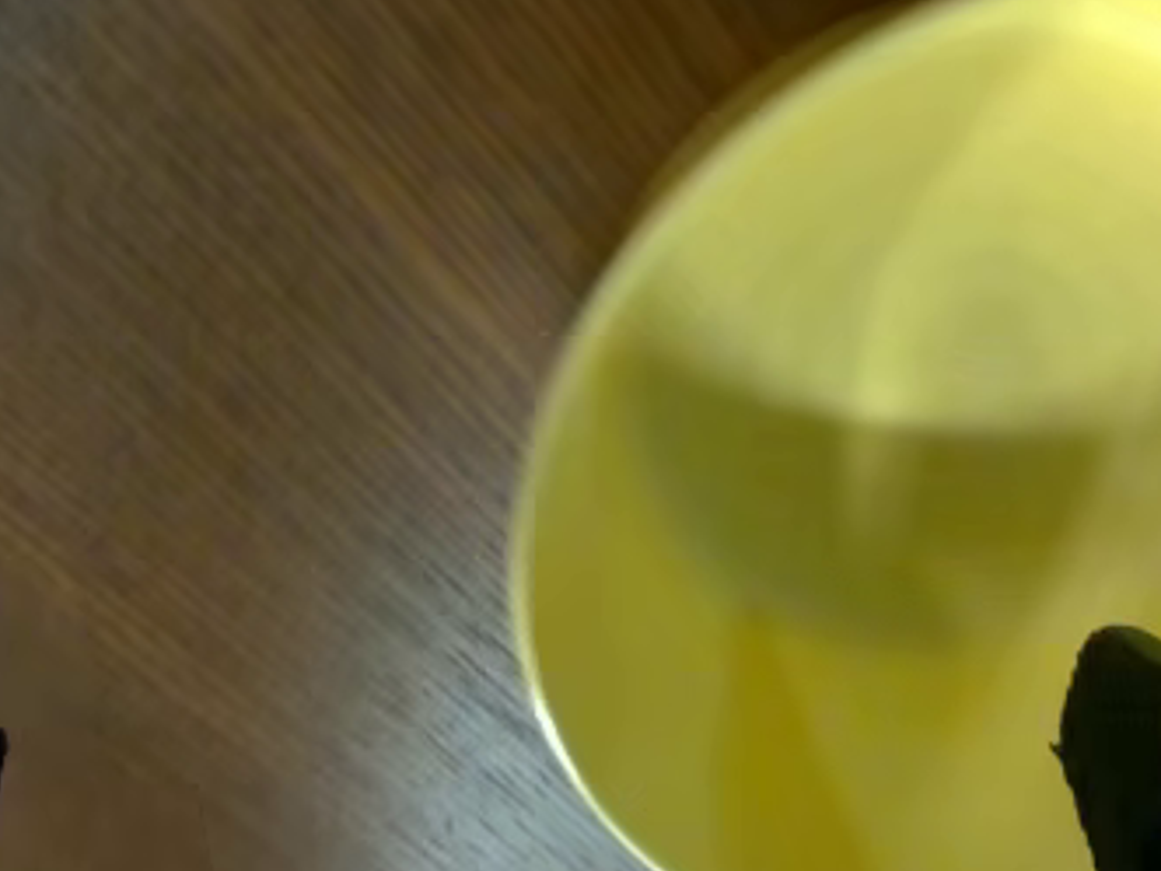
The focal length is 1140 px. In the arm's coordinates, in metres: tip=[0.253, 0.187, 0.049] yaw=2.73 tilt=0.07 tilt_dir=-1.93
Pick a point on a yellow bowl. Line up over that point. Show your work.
Yellow bowl: at (1120, 323)
Spot straight below the gripper: (530, 565)
Offset right in the picture ~ 0.078 m
Offset up in the picture ~ 0.008 m
Picture right, in the arm's axes = (cos(yaw), sin(yaw)) = (cos(2.73), sin(2.73)) = (-0.916, 0.400)
Picture up, in the arm's axes = (-sin(yaw), cos(yaw)) = (-0.400, -0.916)
Move = offset right * picture right + offset up * picture up = 0.078 * (-0.916, 0.400) + 0.008 * (-0.400, -0.916) = (-0.075, 0.024) m
Target = tip + move = (0.253, 0.187) + (-0.075, 0.024) = (0.178, 0.211) m
Length of the move = sqrt((-0.075)**2 + 0.024**2) = 0.079 m
Already lined up (within 0.02 m)? 0.079 >= 0.02, so no
